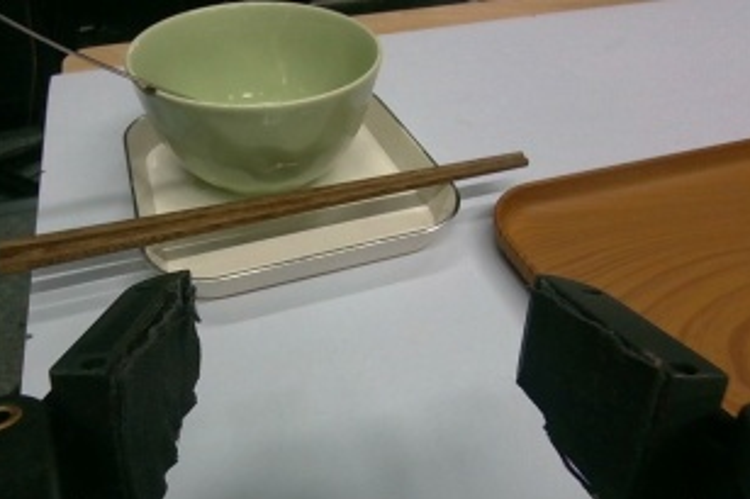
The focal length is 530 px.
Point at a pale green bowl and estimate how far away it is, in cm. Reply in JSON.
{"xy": [273, 62], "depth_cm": 30.6}
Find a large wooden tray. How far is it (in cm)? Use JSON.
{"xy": [690, 230], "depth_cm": 25.7}
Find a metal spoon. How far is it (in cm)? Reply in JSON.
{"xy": [149, 88], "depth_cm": 22.2}
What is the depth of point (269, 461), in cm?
18.1
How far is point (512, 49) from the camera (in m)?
0.41
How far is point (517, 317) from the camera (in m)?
0.23
